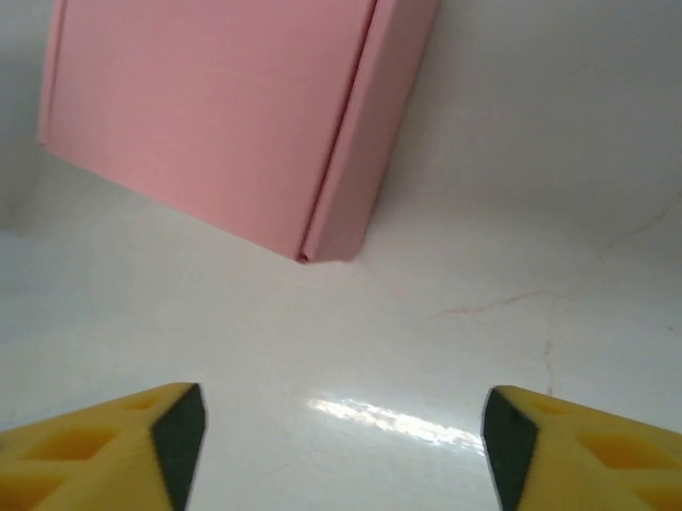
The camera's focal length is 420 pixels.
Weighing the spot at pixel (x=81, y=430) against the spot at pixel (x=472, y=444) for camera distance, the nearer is the spot at pixel (x=81, y=430).
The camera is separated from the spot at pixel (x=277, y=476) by 19.8 centimetres.
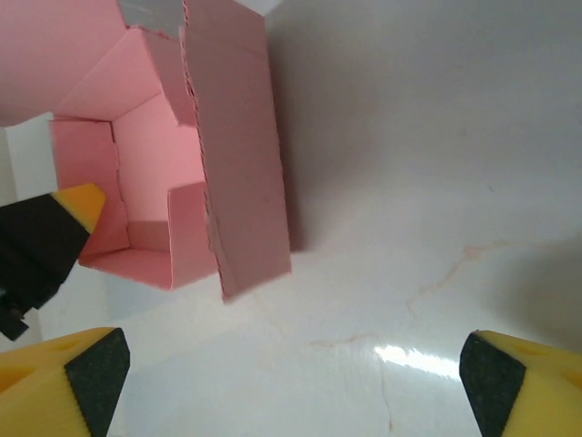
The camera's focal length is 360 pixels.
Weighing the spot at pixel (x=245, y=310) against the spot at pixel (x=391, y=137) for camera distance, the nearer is the spot at pixel (x=391, y=137).
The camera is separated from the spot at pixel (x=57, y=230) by 22.8 centimetres.
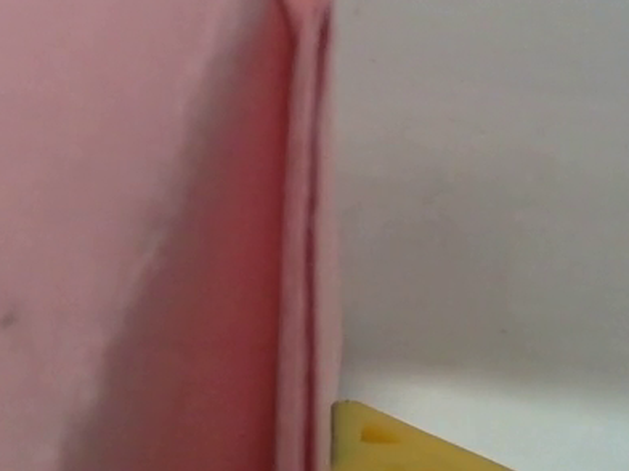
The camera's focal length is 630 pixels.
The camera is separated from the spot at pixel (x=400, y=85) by 13.0 centimetres.
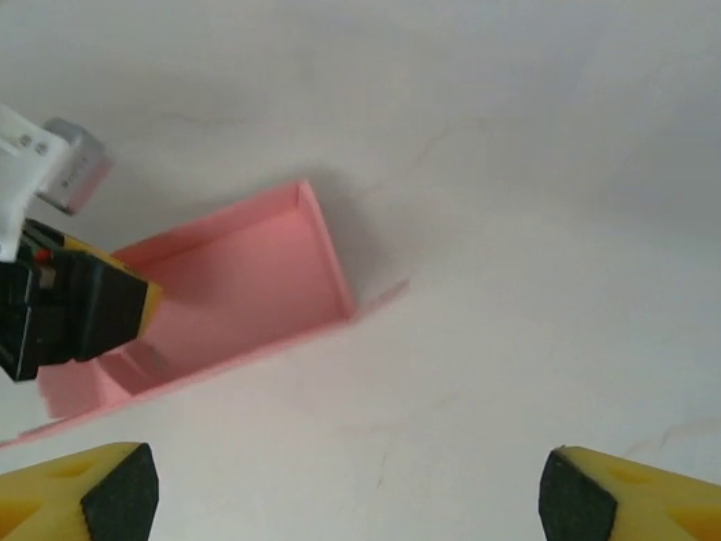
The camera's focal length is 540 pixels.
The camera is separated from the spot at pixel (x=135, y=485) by 8.5 centimetres.
